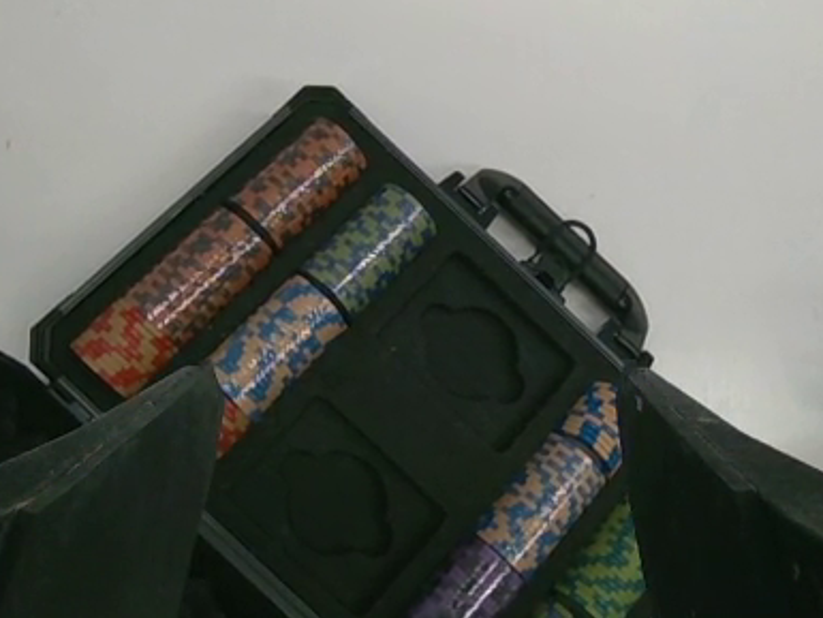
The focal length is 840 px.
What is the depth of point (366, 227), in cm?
43.3
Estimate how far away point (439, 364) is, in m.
0.46
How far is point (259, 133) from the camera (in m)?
0.44
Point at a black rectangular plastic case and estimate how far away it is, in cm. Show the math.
Location: (392, 398)
Edge pixels: (221, 606), (535, 195)
Size in the image = sqrt((535 - 221)**2 + (606 - 195)**2) = 517 px
Physical size ~ 28.2 cm
Distance = focal length * physical size / size in the image = 840 * 28.2 / 517 = 45.8 cm
